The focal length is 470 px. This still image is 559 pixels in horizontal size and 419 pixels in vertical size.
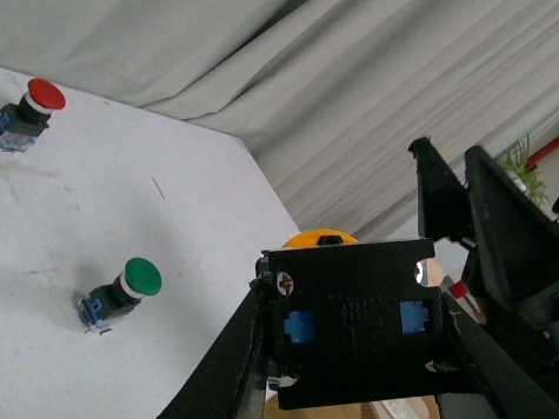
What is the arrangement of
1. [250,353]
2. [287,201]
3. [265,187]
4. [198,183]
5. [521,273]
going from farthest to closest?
1. [287,201]
2. [265,187]
3. [198,183]
4. [521,273]
5. [250,353]

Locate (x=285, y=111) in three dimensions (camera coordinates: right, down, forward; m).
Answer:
(0.013, -0.199, 0.943)

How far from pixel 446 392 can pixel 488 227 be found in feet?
0.462

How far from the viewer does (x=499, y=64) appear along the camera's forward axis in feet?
3.712

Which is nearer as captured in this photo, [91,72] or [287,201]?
[91,72]

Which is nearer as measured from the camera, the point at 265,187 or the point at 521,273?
the point at 521,273

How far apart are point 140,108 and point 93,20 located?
0.233m

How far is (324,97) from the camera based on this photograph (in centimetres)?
97.5

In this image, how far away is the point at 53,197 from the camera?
1.633ft

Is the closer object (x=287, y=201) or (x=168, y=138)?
(x=168, y=138)

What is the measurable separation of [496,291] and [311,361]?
14.8 centimetres

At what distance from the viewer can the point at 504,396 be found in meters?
0.068

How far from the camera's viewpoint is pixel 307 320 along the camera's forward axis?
3.47 inches

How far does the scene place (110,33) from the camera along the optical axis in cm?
56.7

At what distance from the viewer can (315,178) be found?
1.206 metres

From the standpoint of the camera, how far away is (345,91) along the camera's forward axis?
0.963m

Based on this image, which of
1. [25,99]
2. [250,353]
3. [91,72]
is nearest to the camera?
[250,353]

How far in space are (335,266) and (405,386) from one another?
0.083 ft

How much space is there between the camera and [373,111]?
1068mm

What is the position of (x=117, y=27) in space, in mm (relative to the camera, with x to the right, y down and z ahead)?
(-195, -219, 564)

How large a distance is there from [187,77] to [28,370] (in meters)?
0.482

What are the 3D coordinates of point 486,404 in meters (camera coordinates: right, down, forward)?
(0.031, 0.029, 0.069)

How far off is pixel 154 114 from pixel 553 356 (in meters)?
0.719
